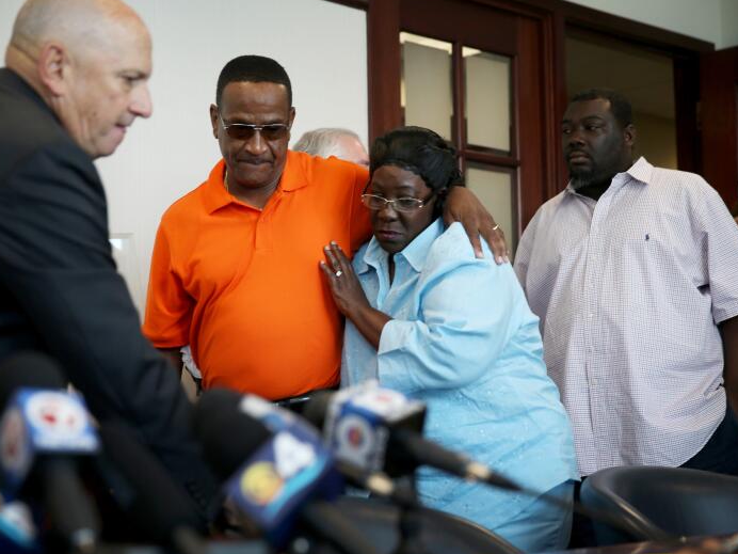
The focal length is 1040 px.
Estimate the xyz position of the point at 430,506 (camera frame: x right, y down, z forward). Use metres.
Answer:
(0.13, 0.47, 2.16)

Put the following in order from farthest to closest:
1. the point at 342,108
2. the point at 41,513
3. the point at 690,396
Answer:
the point at 342,108
the point at 690,396
the point at 41,513

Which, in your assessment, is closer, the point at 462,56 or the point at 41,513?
the point at 41,513

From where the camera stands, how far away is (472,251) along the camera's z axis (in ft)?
7.27

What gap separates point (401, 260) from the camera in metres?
2.32

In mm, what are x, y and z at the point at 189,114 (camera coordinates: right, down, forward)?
(-599, -541, 3465)

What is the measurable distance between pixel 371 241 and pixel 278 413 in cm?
150

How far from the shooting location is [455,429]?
83.7 inches

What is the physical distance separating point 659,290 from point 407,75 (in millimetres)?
1623

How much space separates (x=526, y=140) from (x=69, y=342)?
348cm

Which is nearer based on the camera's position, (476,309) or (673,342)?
(476,309)

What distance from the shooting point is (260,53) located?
365 centimetres

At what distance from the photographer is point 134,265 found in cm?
329

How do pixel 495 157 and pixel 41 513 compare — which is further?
pixel 495 157

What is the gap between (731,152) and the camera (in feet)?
16.9

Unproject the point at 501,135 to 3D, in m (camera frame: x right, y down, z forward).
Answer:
(0.58, -0.62, 4.56)

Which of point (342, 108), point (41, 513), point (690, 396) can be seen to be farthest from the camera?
point (342, 108)

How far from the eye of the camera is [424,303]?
2.17m

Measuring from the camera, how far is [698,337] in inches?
117

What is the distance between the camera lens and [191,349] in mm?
2479

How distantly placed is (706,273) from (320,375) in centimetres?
131

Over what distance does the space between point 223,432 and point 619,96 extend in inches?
103

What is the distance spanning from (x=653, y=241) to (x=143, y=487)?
2.36m
